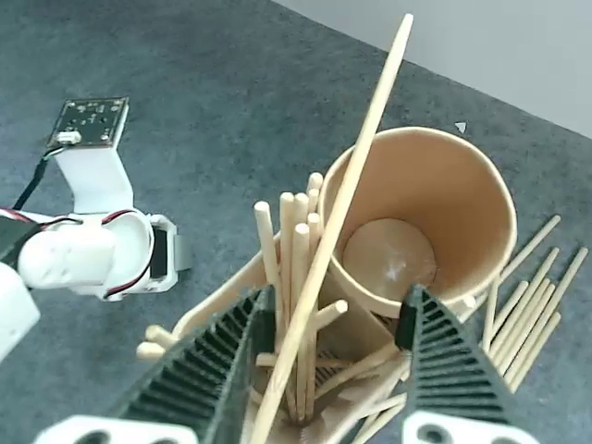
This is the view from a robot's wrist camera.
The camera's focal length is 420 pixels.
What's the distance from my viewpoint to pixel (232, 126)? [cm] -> 42.4
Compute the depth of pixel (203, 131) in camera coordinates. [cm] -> 42.1
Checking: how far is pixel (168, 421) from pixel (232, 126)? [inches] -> 14.7
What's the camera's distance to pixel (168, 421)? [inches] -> 3.2
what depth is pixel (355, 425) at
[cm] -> 29.9
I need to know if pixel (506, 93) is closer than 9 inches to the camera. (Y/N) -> N
